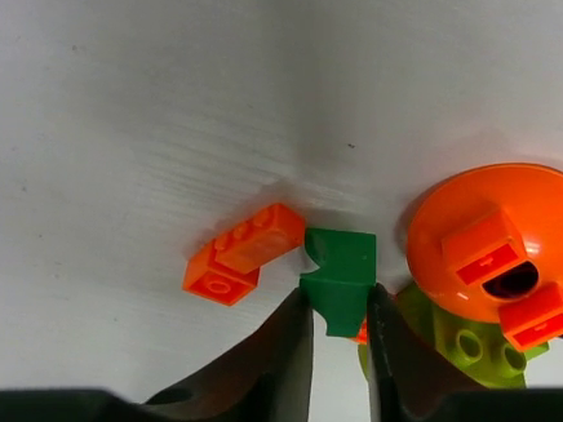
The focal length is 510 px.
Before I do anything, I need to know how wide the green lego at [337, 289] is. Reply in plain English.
In reality, the green lego at [337, 289] is 0.018 metres wide.
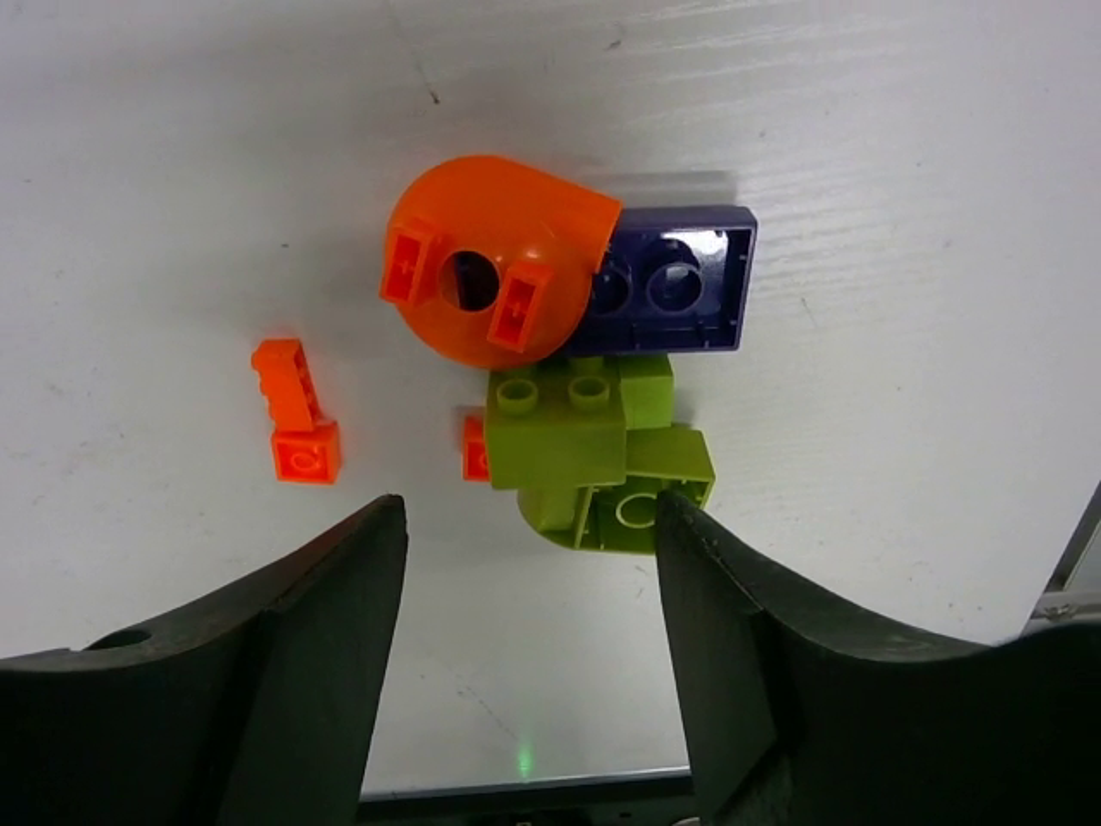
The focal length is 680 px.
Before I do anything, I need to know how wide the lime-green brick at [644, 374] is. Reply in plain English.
In reality, the lime-green brick at [644, 374] is 0.013 metres wide.
